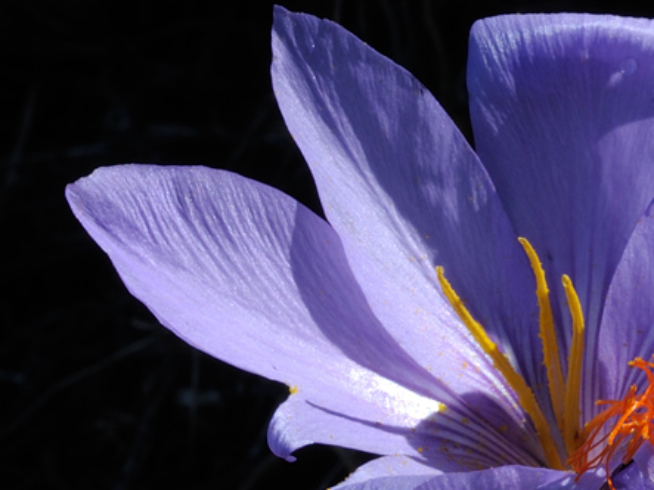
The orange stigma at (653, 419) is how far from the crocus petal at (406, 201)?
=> Around 3.8 centimeters.
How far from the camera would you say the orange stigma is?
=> Around 15.9 centimeters.
